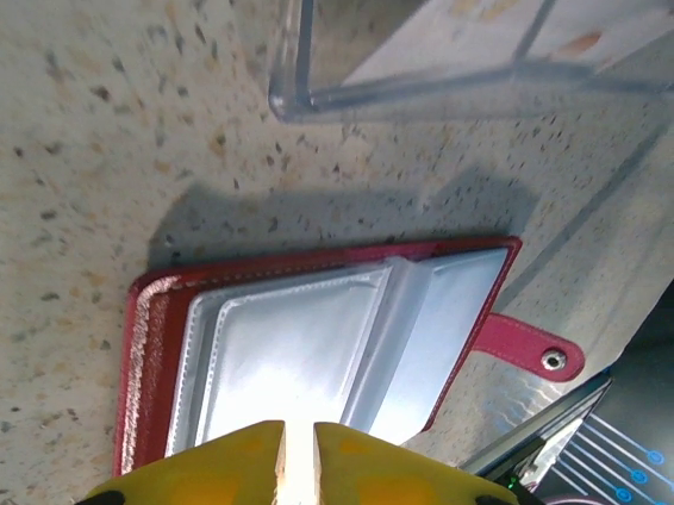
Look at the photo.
Looking down the gripper's axis, how far ahead of the tips is the red card holder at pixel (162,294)? Report lengths in cm. No need to be exact. Tell me briefly.
Still 1 centimetre.
The red card holder sideways from the fingers: how far? Report lengths in cm. No need to be exact. Answer in a sentence.
My estimate is 3 centimetres left.
How far is the red card holder displaced vertically from the end effector's aim, in the end effector frame? Report lengths in cm. No need to be exact. Answer in a sentence.
Move 3 centimetres up.
